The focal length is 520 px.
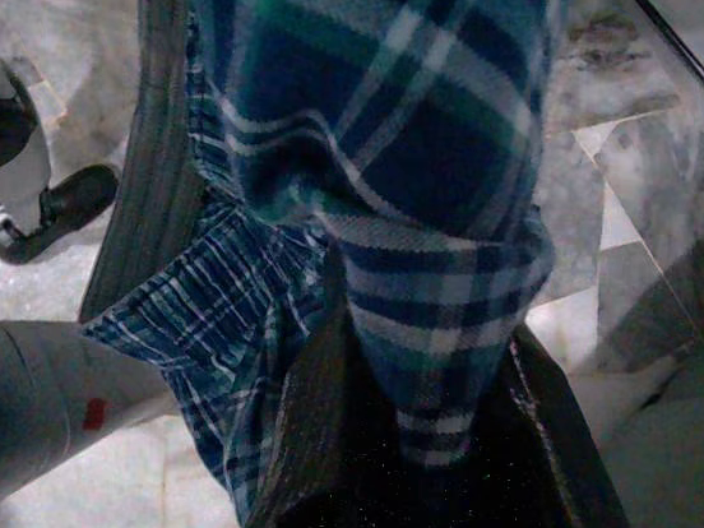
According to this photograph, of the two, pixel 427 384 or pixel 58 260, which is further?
pixel 58 260

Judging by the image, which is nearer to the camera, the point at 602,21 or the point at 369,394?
the point at 369,394

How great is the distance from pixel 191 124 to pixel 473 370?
0.332ft

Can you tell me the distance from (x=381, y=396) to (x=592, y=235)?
3.174 ft

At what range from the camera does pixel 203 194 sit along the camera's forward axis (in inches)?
5.41

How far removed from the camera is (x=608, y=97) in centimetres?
98.7

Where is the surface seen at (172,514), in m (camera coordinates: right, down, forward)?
(-0.235, 0.329, 0.695)

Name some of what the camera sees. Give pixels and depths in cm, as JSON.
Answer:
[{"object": "dark shoe", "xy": [47, 211], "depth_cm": 65.1}]

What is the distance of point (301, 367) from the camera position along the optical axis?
0.234 ft

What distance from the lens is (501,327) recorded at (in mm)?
61

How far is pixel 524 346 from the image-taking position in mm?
68

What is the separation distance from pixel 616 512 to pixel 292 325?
7.8 centimetres

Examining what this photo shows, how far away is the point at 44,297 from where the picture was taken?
69.0 centimetres

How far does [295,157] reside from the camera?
64 millimetres

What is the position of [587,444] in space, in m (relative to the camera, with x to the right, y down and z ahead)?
(0.029, 0.022, 0.064)

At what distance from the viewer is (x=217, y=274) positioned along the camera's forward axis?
0.418 ft

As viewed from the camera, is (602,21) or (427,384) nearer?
(427,384)

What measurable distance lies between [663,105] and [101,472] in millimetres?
1169
